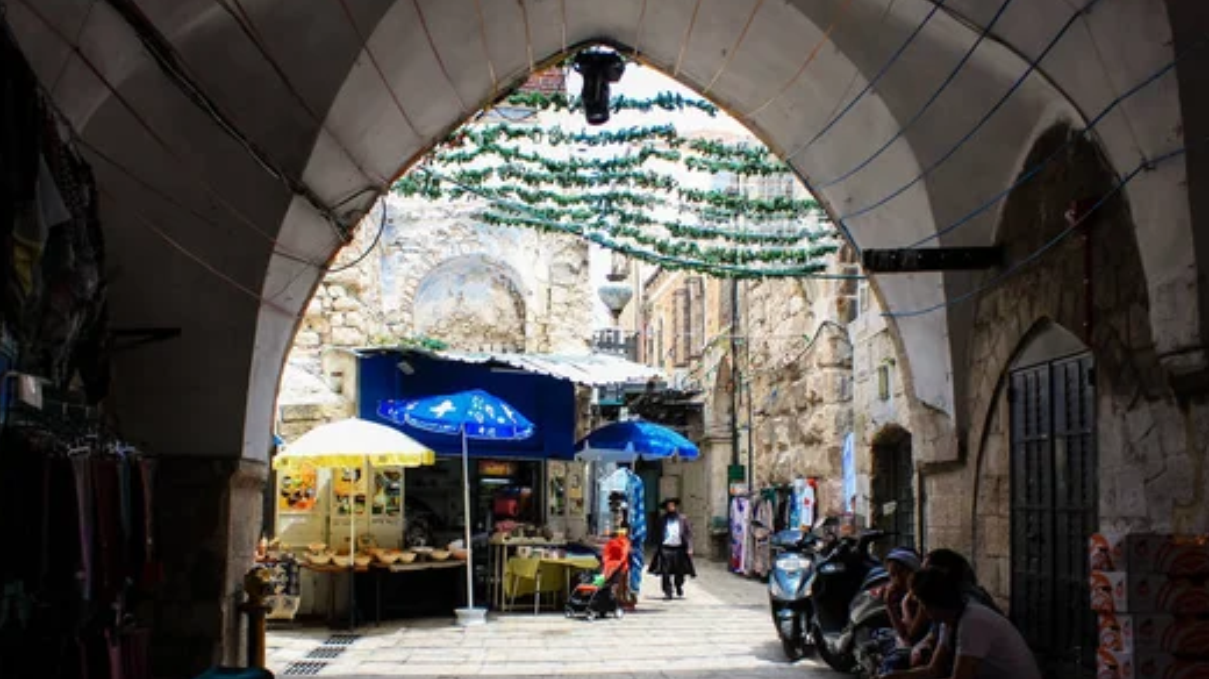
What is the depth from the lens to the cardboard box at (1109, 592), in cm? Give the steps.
Opposite edges: (1109, 572), (1109, 612)
Real span across the line of sight ≈ 15.3 cm
Span in the image = 612 − 572 = 40 px
Focal length ≈ 940 px
Depth = focal length × real span ÷ span in the image = 940 × 15.3 ÷ 40 = 359.6 cm
